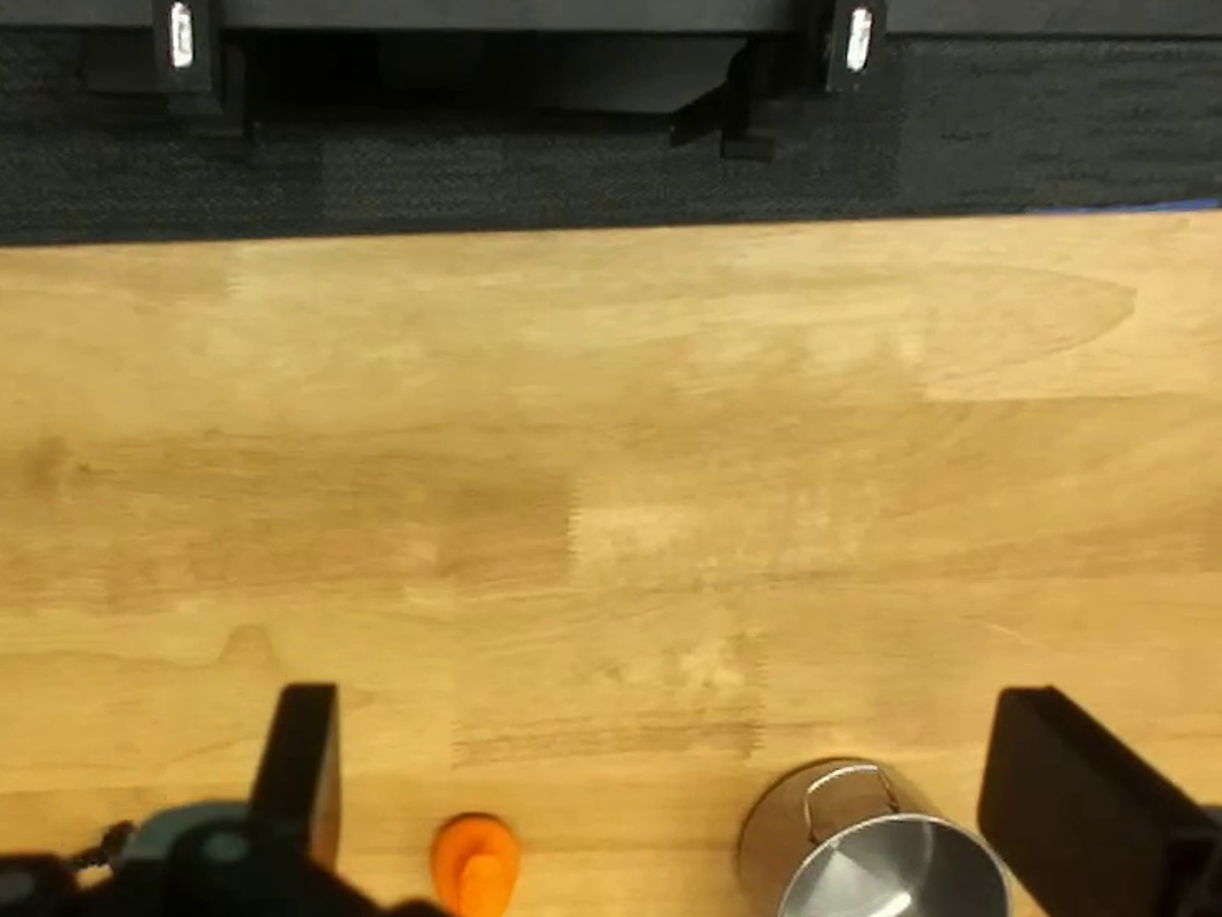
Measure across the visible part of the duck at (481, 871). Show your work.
True span ≈ 4.0 cm
Opposite edges: (430, 854), (518, 884)
Span in the image = sqrt((518 - 430)^2 + (884 - 854)^2) = 93 px
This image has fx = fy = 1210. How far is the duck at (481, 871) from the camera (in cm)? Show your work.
Depth = focal length * true span / span in the image = 1210 * 4.0 / 93 = 52.0 cm
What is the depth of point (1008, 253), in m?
0.482
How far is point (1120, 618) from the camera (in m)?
0.521
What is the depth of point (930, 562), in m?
0.512
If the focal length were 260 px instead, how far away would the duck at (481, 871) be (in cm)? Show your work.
Depth = focal length * true span / span in the image = 260 * 4.0 / 93 = 11.2 cm
